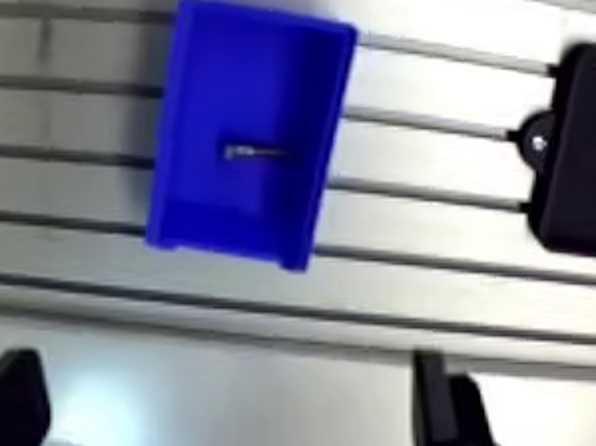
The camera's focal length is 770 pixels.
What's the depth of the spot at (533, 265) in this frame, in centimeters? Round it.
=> Around 54cm.
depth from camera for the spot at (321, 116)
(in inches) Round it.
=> It's roughly 18in from the lens.
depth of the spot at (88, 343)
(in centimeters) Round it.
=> The camera is 56cm from the spot at (88, 343).
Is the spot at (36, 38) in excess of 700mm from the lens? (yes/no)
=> no
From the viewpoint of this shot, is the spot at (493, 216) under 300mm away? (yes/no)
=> no
